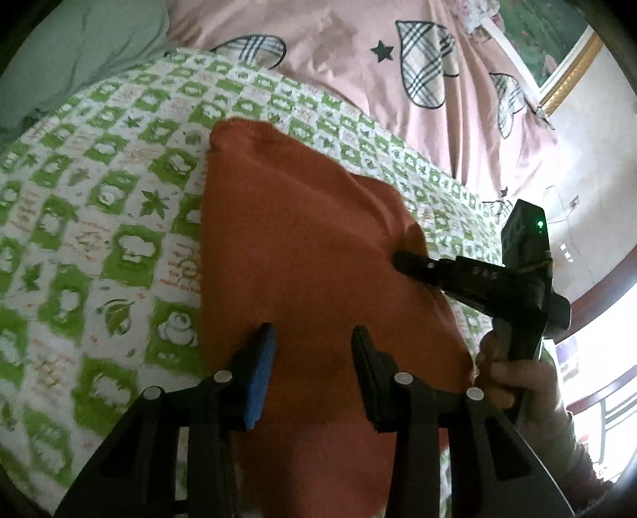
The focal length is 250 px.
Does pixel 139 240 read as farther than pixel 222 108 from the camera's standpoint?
No

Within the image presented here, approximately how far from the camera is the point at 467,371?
18.0 centimetres

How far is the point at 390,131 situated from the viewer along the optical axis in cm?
46.1

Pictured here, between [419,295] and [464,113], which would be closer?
[419,295]

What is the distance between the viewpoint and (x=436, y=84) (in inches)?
13.71

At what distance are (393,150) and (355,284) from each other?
388 mm

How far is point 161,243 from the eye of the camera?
148mm

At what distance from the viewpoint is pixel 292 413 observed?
0.364ft

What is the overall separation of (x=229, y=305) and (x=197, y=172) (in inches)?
5.49

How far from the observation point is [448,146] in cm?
47.7

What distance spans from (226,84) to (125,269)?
29.9 centimetres

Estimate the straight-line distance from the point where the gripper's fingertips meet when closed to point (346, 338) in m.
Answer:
0.029

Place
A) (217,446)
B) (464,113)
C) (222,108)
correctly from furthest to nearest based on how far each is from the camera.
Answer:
(464,113)
(222,108)
(217,446)

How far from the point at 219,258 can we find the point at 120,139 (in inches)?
7.27

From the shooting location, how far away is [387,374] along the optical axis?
0.082m

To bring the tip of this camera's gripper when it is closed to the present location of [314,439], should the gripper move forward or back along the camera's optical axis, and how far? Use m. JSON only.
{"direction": "back", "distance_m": 0.024}

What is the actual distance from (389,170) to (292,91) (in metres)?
0.218

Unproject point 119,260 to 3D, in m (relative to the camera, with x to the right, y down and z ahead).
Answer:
(-0.127, -0.005, 0.124)

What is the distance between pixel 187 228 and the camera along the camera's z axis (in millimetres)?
164

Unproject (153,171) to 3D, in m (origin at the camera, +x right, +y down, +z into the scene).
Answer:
(-0.137, -0.082, 0.167)

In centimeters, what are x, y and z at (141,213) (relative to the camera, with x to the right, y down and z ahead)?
(-12.8, -4.0, 14.7)

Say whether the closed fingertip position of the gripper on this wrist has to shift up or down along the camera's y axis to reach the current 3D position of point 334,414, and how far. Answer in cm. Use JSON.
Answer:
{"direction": "down", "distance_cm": 4.6}

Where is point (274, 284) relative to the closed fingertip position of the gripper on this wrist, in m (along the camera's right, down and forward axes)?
(-0.023, -0.025, 0.011)

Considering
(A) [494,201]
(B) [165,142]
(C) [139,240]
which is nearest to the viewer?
(C) [139,240]

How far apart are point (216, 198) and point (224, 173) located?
0.027 m

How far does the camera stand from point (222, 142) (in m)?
0.182

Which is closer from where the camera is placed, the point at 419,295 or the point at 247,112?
the point at 419,295
